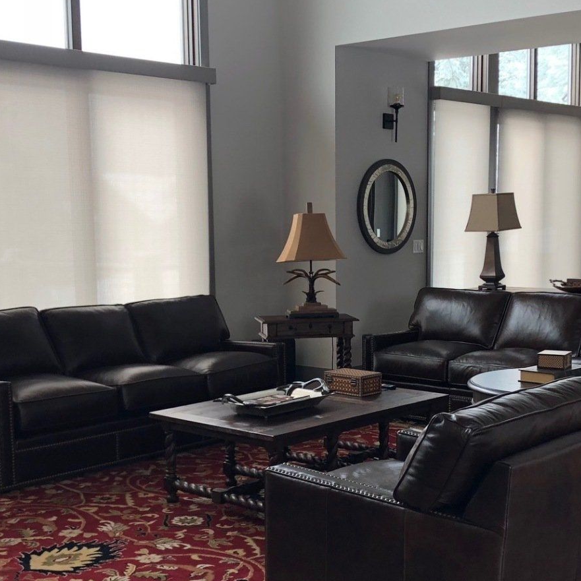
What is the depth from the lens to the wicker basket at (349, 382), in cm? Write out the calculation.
Edges: (324, 378), (381, 386)
Actual size parallel to the image plane ≈ 28.1 cm
Apparent size = √((381 - 324)² + (386 - 378)²) = 58 px
Focal length ≈ 980 px
Depth = focal length × actual size / apparent size = 980 × 28.1 / 58 = 474.8 cm
